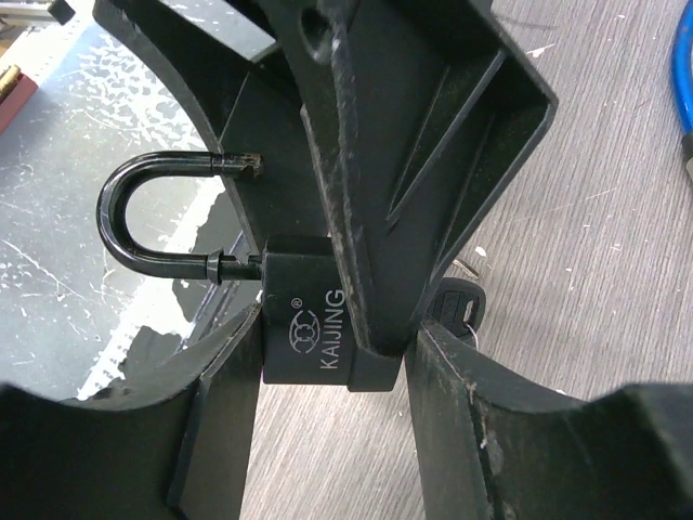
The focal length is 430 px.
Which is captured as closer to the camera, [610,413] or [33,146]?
[610,413]

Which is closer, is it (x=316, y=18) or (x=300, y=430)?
(x=316, y=18)

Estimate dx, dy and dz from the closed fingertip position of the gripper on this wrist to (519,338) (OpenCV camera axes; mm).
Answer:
(115, 29, 119)

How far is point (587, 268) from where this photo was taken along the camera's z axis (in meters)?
0.274

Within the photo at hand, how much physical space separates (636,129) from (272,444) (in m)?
0.338

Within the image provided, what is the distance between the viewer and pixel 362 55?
3.57 inches

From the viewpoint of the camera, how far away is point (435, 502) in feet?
0.333

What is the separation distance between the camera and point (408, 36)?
3.77 inches

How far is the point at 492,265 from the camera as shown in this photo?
0.292m

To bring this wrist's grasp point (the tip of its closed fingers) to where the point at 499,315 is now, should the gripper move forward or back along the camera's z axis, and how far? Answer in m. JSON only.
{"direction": "forward", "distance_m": 0.128}

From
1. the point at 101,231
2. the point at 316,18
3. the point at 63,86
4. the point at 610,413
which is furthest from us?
the point at 63,86

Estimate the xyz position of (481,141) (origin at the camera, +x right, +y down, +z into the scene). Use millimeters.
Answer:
(38, -34, 116)

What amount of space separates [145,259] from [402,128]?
8.7 centimetres

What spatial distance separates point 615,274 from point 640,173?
0.256 ft

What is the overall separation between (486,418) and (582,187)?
283mm

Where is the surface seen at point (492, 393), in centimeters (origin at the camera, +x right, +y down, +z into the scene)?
(2.6, 2.2, 7.4)

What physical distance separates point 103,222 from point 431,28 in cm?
10.8

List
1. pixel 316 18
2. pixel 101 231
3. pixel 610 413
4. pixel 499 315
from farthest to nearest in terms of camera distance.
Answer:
1. pixel 499 315
2. pixel 101 231
3. pixel 316 18
4. pixel 610 413

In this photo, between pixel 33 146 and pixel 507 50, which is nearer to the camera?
pixel 507 50

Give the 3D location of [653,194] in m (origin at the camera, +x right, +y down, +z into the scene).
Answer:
(0.209, -0.047, 0.281)

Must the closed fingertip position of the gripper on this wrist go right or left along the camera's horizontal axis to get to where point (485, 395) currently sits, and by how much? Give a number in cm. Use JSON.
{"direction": "right", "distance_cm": 2.7}

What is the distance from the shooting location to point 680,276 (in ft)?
0.842

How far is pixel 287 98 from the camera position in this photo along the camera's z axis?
15.4cm

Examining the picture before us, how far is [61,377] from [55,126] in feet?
1.028

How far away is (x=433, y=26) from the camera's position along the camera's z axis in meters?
0.093

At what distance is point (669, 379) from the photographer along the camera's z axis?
9.37 inches

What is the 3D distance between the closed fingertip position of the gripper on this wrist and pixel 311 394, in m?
0.161
